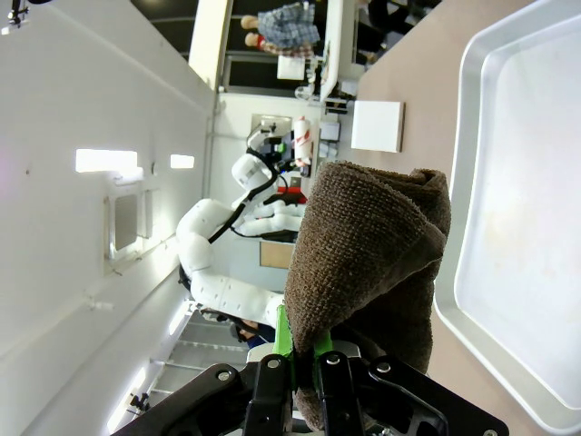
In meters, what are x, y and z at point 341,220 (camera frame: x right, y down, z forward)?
(0.019, -0.002, 0.123)

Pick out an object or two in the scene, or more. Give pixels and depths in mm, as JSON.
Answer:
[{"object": "cloth", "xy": [363, 254], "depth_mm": 121}]

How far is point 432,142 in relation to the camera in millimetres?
509

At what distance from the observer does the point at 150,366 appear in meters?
3.67

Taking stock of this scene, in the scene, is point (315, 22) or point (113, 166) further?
point (315, 22)

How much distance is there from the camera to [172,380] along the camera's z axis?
12.316ft

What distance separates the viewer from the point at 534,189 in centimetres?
26.3

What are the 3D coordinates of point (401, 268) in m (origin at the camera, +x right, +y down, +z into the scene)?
(0.044, 0.018, 0.127)

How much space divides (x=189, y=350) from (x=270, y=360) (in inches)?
196.56

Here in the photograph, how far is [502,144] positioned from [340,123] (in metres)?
5.90

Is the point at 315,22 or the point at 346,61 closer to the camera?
the point at 346,61

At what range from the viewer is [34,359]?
5.371 feet

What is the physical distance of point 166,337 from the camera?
431.8 cm

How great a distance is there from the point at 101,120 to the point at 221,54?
418.1cm

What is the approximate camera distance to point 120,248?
3.02m

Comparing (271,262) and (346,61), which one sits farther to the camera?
(271,262)

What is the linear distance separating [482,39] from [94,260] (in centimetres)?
302.1

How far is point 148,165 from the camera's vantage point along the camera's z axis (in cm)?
358.0
